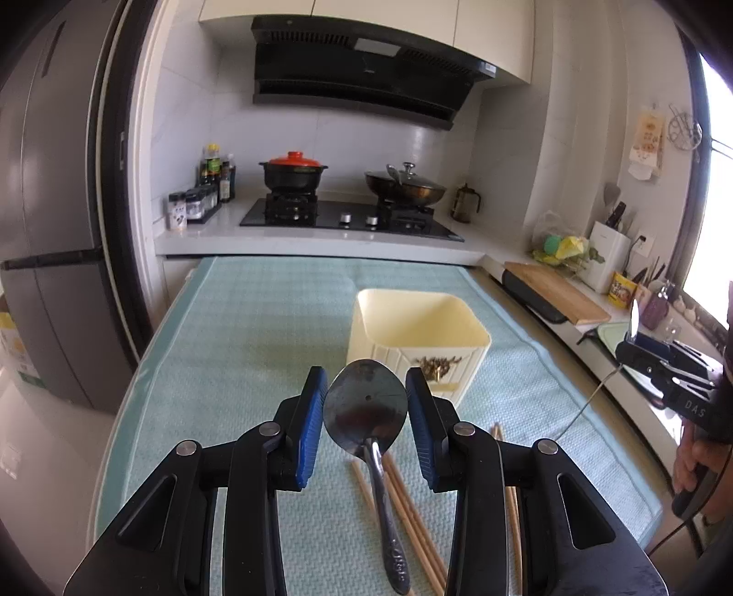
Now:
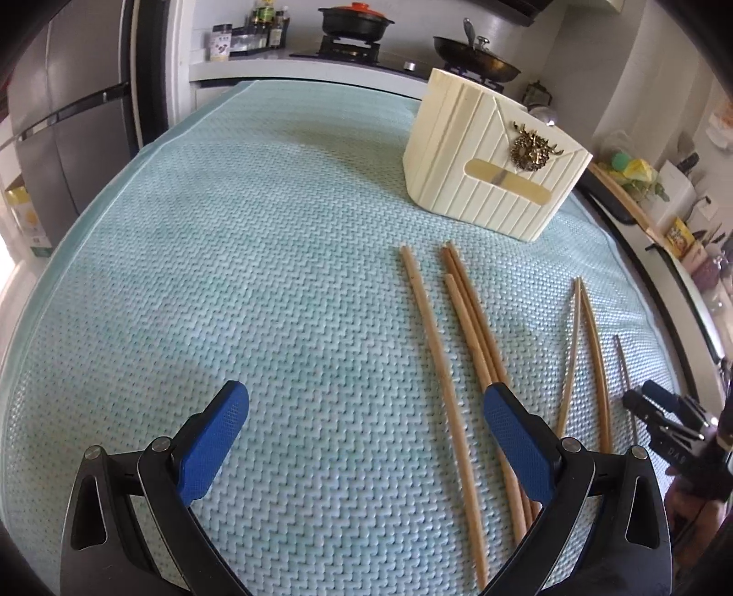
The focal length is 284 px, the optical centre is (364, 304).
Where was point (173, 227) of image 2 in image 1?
hidden
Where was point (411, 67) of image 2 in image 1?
[347, 218]
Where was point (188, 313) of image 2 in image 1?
hidden
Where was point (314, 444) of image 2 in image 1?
[322, 578]
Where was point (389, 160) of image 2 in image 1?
[336, 369]
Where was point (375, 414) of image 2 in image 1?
[350, 560]
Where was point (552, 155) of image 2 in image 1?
[453, 363]
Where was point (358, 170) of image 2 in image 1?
hidden
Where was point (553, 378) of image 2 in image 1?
hidden
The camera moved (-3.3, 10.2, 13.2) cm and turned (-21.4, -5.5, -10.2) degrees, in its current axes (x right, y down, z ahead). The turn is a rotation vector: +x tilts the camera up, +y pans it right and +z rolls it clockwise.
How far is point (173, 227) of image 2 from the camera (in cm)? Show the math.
In image 1: hidden, so can't triangulate
Estimated depth ~ 18.0 cm
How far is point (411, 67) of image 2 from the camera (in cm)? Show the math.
In image 1: (347, 218)
Lens distortion: too large to triangulate
Estimated depth ~ 58.8 cm
